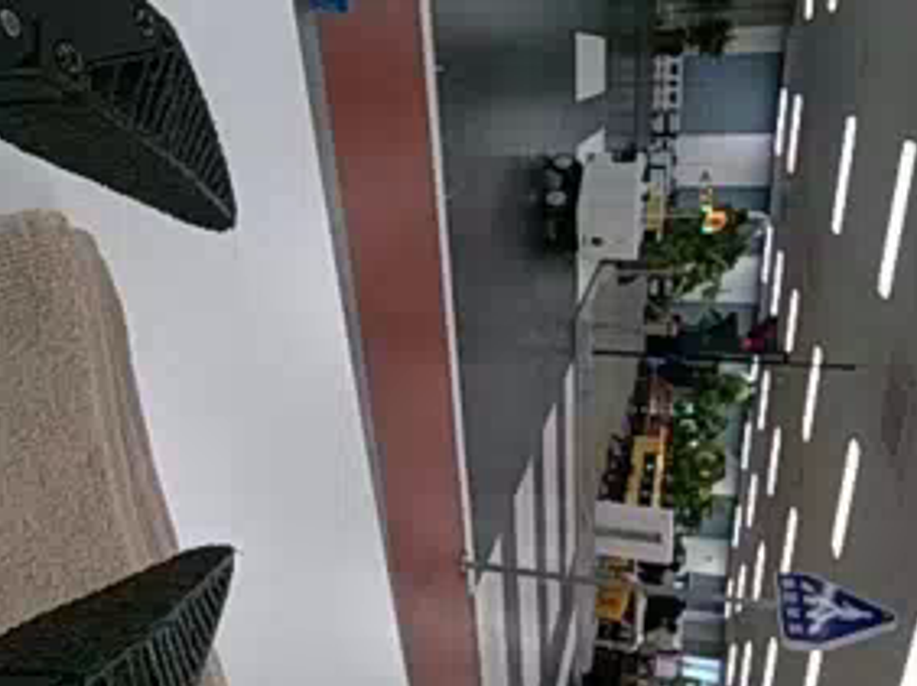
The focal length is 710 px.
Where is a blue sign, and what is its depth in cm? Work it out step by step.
Location: (830, 619)
Opposite edges: (778, 611), (889, 611)
Size in pixels = 889 - 778 = 111 px
True size ≈ 46.6 cm
Depth = focal length × true size / size in pixels = 710 × 46.6 / 111 = 298.1 cm
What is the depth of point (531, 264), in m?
4.844
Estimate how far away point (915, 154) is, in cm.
545.2
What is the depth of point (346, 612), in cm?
53.8
